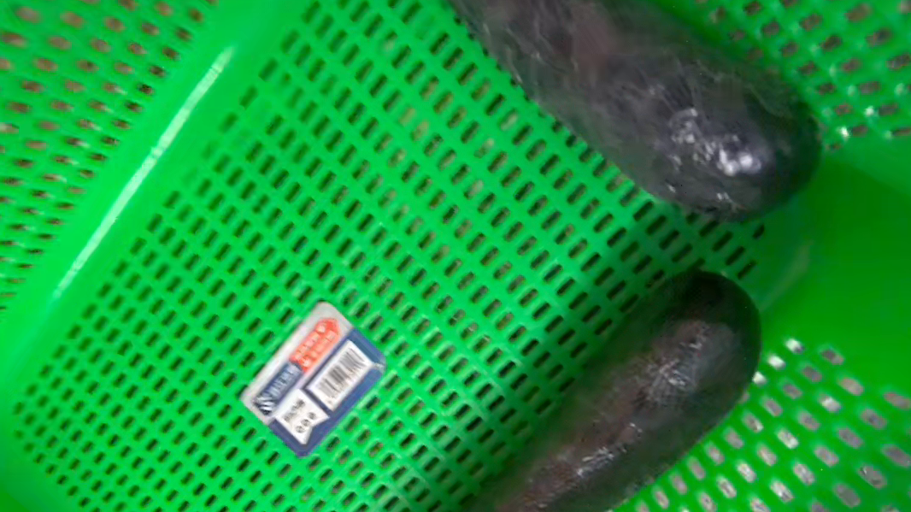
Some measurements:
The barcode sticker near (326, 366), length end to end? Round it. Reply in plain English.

The longest visible dimension of the barcode sticker near (326, 366) is 5 centimetres.

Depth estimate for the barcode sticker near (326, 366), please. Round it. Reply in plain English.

The barcode sticker near (326, 366) has a depth from the camera of 23 centimetres.

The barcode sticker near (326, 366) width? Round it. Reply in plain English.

Side to side, the width of the barcode sticker near (326, 366) is about 4 centimetres.

